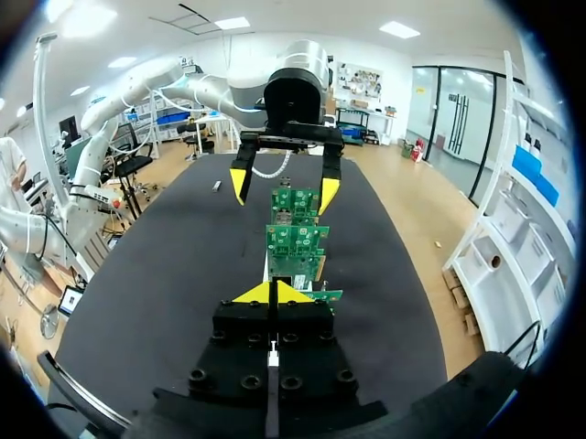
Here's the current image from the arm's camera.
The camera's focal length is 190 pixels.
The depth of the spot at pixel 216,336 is 6 cm.
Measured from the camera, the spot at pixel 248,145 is 24 cm away.
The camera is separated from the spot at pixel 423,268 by 117 cm.
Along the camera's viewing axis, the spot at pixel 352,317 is 25 cm out.
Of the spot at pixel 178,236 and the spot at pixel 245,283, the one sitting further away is the spot at pixel 178,236.
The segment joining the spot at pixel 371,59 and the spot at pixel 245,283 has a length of 479 cm.
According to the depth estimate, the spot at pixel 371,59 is 288 cm from the camera.
